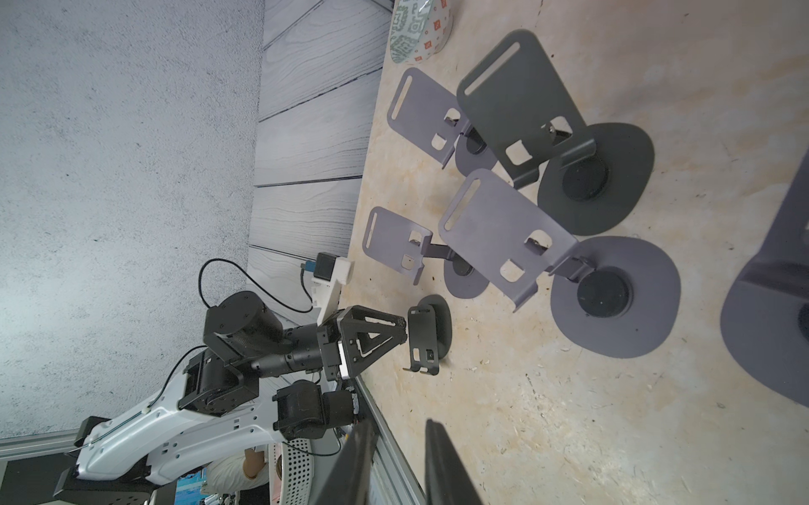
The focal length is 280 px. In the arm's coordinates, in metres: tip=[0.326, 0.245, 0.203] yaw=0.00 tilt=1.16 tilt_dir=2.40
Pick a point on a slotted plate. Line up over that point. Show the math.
Slotted plate: pixel (487, 235)
Going straight down, the gripper lands at: (645, 383)
Offset right in the image: about -0.044 m
Offset up in the image: about 0.092 m
Image right, in the arm's axes = (cos(yaw), sin(yaw)) = (cos(0.00), sin(0.00)) = (1.000, 0.000)
Image up, in the arm's axes = (-sin(yaw), cos(yaw)) = (0.000, 1.000)
Move = offset right * image right + offset up * image up = -0.044 * (1.000, 0.000) + 0.092 * (0.000, 1.000) = (-0.044, 0.092) m
Target = tip + move = (0.326, 0.245) + (-0.044, 0.092) = (0.282, 0.337) m
Length of the move = sqrt((-0.044)^2 + 0.092^2) = 0.102 m
Lined up already (within 0.02 m)? 0.102 >= 0.02, so no
